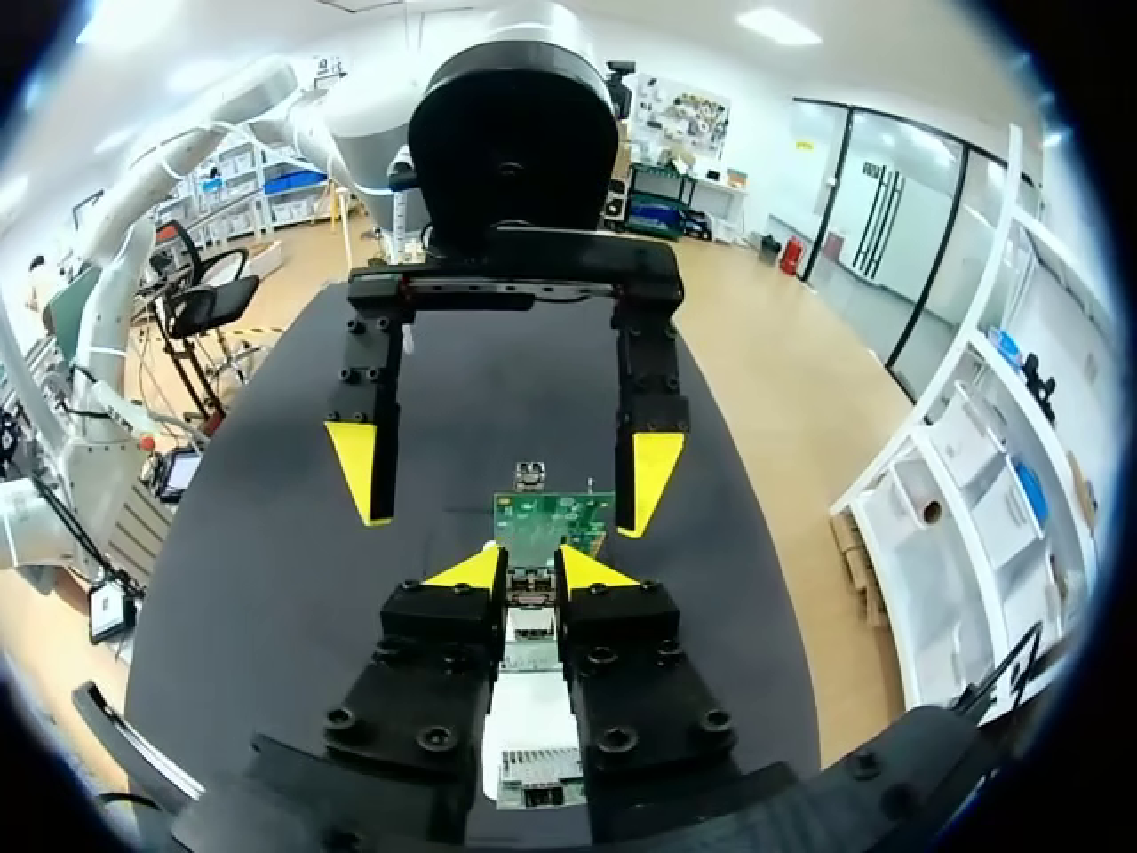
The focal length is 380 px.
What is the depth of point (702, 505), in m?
0.36
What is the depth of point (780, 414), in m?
1.60
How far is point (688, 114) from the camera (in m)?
2.81
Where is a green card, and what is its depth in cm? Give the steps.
Location: (555, 523)
Edges: (492, 529), (606, 529)
Span in pixels = 606 - 492 = 114 px
True span: about 6.7 cm
Depth = focal length * true span / span in pixels = 380 * 6.7 / 114 = 22.3 cm
